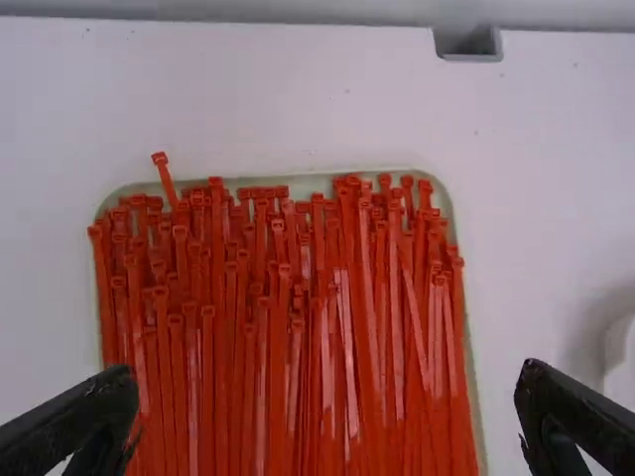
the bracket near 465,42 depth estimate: 36.5 cm.
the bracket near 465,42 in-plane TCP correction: Right: 13.2 cm, up: 8.2 cm.
